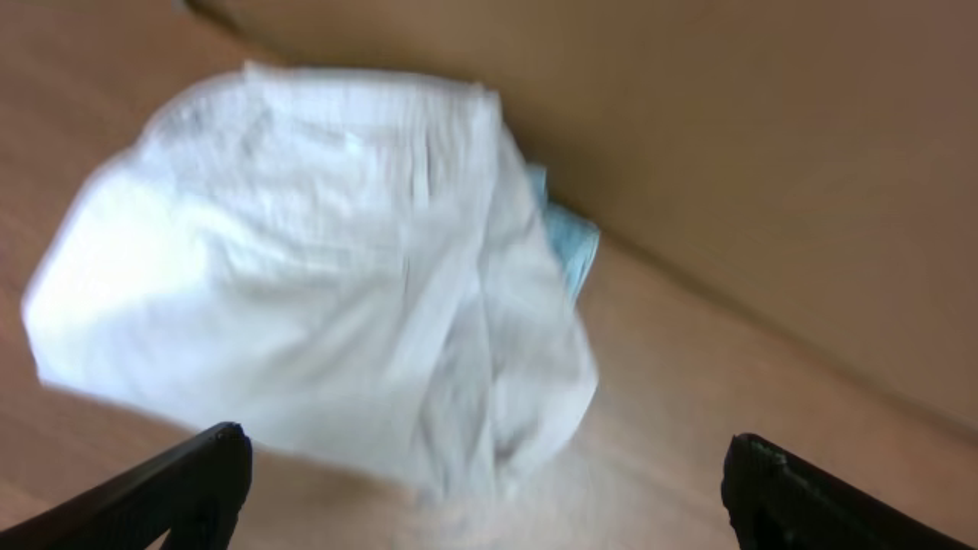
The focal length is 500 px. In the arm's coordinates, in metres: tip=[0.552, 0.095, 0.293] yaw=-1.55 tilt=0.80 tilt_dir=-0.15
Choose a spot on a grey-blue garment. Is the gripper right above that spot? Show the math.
Grey-blue garment: pixel (572, 231)
Spot straight below the gripper: (429, 447)
Gap right in the picture ~ 0.101 m
Gap up in the picture ~ 0.154 m
Picture right, in the arm's axes = (cos(yaw), sin(yaw)) = (cos(-1.55), sin(-1.55)) = (0.021, -1.000)
Picture up, in the arm's axes = (-sin(yaw), cos(yaw)) = (1.000, 0.021)
Move = gap right * picture right + gap up * picture up = 0.101 * (0.021, -1.000) + 0.154 * (1.000, 0.021) = (0.156, -0.098) m
Goal = tip + move = (0.552, 0.095) + (0.156, -0.098) = (0.708, -0.003) m
Length of the move = sqrt(0.156**2 + (-0.098)**2) = 0.184 m
Lined up (within 0.02 m)? 0.184 >= 0.02, so no
